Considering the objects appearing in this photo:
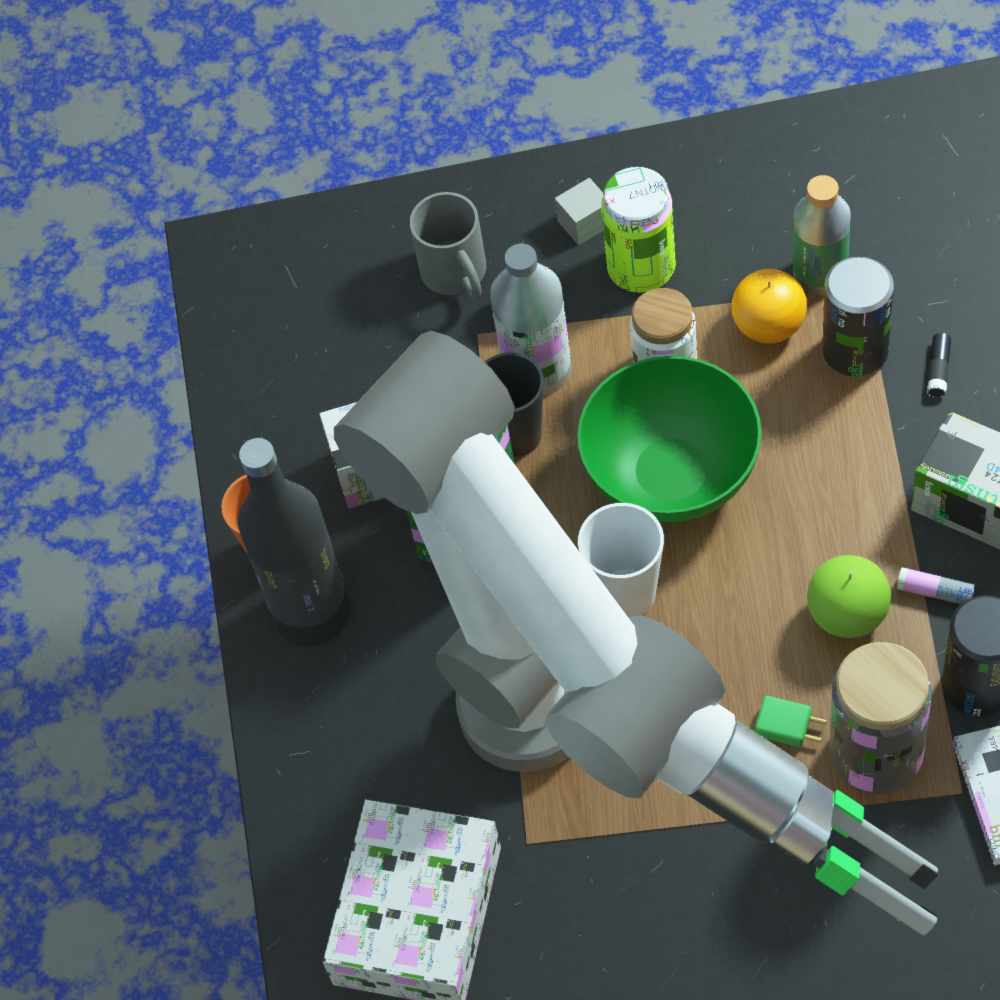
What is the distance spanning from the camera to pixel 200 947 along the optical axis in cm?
303.4

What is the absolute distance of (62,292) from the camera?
11.621 feet

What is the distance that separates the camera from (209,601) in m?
3.271

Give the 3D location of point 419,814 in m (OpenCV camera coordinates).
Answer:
(-0.072, 0.282, 2.237)

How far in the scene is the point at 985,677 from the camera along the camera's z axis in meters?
2.223

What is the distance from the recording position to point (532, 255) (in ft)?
7.751

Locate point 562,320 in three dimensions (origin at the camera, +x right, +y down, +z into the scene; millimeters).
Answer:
(61, -175, 2437)

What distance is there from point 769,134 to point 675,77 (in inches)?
39.49

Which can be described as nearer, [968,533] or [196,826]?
[968,533]

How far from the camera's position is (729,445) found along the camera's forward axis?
2.447 meters

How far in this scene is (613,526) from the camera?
7.700ft

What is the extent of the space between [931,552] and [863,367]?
0.207m

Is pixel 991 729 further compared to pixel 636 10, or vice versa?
pixel 636 10

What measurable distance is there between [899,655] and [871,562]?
172mm

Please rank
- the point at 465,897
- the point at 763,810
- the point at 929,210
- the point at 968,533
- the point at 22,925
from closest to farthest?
the point at 763,810
the point at 465,897
the point at 968,533
the point at 929,210
the point at 22,925

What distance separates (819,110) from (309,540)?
802 millimetres

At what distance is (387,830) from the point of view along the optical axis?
2.232 meters
